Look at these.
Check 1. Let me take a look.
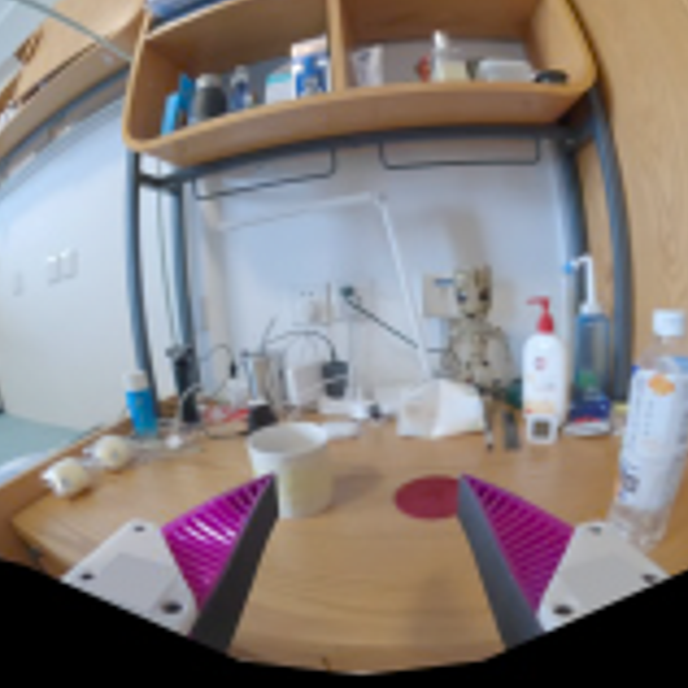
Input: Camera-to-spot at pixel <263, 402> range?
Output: approximately 60.8 cm
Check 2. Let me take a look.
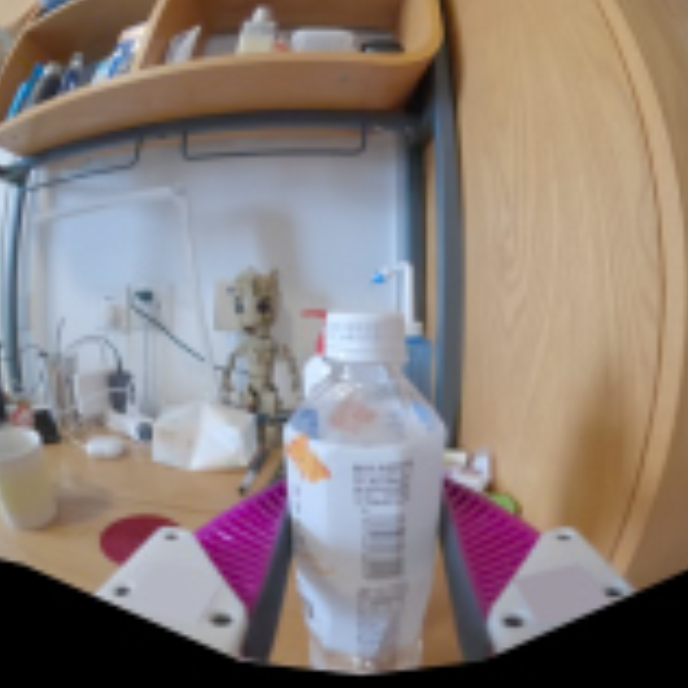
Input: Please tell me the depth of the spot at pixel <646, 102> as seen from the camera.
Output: approximately 13.0 cm
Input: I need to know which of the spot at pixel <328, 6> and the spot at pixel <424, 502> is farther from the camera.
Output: the spot at pixel <328, 6>
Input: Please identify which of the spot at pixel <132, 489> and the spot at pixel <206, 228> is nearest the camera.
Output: the spot at pixel <132, 489>
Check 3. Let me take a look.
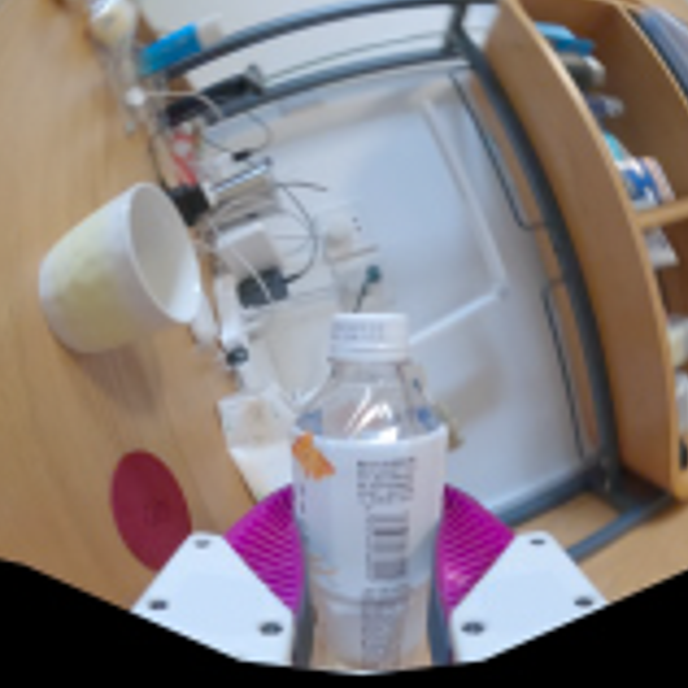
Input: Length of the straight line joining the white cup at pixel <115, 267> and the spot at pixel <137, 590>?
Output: approximately 18.0 cm
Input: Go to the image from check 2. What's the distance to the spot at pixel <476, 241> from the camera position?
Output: approximately 41.1 cm
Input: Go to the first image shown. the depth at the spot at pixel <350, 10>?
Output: approximately 51.6 cm
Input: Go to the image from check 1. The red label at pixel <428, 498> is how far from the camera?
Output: approximately 38.2 cm
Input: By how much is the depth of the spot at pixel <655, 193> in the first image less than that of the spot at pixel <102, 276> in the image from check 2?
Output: 24.6 cm
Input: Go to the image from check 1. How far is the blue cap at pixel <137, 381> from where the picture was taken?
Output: approximately 55.6 cm
